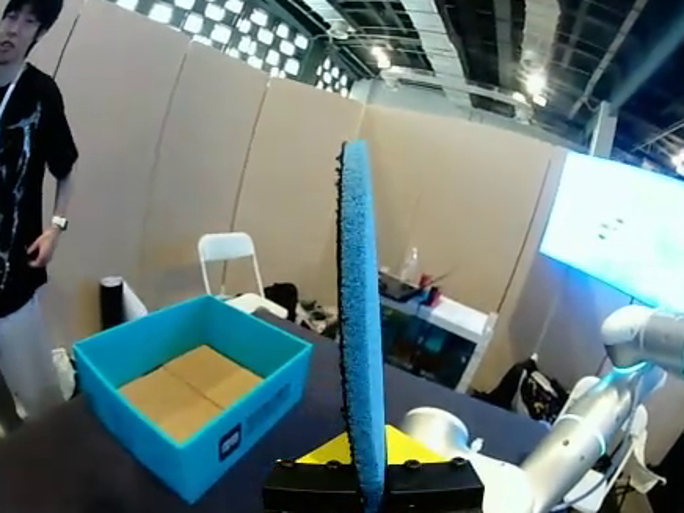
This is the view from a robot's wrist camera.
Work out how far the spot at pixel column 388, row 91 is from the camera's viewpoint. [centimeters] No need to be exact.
716 cm.
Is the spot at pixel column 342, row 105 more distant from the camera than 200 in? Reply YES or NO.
NO.
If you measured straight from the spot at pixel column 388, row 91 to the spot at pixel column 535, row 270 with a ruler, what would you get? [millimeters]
6706 mm.
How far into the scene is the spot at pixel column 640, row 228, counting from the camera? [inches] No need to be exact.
43 in.
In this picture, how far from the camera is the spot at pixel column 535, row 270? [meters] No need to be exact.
1.79 m.
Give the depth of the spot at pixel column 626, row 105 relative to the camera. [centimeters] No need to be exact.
405 cm.
